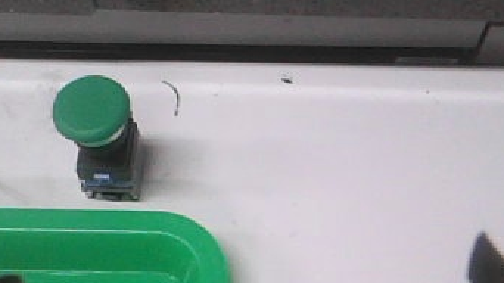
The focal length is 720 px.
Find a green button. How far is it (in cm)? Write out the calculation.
Pixel: (92, 105)
Opposite edges: (53, 111), (128, 111)
Apparent span = 128 − 53 = 75 px
True span ≈ 3.6 cm
Depth = focal length × true span / apparent span = 720 × 3.6 / 75 = 34.6 cm
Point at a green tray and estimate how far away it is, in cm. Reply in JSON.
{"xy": [131, 282], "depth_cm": 38.1}
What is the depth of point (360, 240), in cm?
39.3
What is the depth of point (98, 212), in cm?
37.0
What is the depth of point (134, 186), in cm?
39.7
